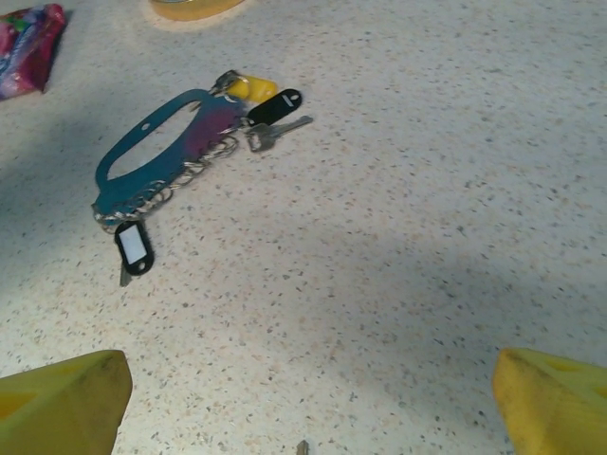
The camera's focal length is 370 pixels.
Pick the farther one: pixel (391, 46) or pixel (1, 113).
pixel (1, 113)
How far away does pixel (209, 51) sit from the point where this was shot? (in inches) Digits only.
13.9
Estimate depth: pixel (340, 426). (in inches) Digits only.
7.6
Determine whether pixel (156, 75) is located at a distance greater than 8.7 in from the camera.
yep
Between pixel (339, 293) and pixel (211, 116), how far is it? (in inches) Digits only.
7.3
